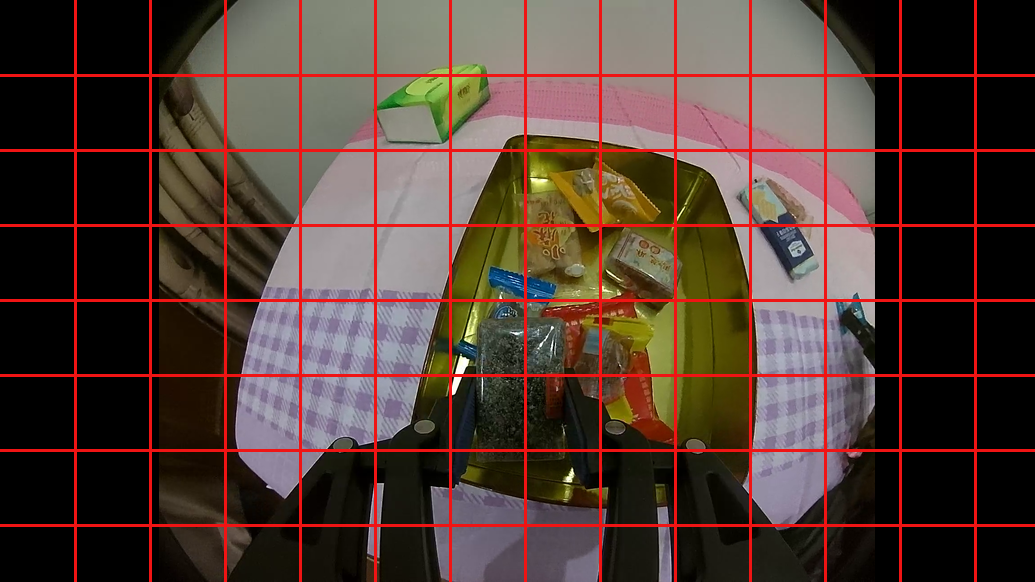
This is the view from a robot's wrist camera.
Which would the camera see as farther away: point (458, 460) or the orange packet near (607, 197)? orange packet near (607, 197)
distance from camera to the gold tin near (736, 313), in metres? 0.13
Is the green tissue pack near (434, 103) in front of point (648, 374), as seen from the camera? No.
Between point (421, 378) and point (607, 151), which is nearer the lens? point (421, 378)
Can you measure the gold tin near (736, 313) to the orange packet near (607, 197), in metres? 0.12
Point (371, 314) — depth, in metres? 0.19
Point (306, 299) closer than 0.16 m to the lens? No.
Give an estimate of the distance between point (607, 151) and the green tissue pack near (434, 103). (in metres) 0.19
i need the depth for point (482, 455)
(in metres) 0.10
